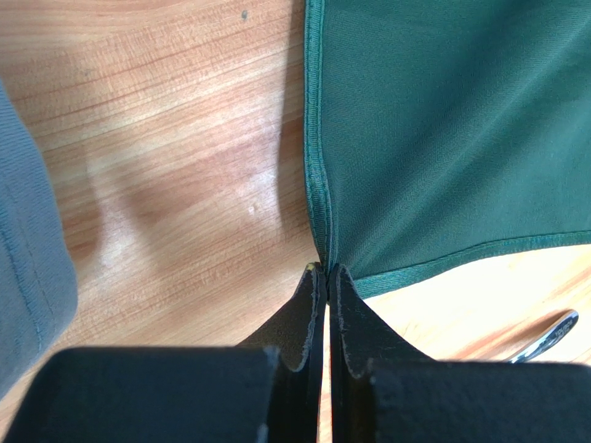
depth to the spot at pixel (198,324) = 15.8 cm
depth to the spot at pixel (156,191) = 14.3 cm
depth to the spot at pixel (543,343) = 22.3 cm
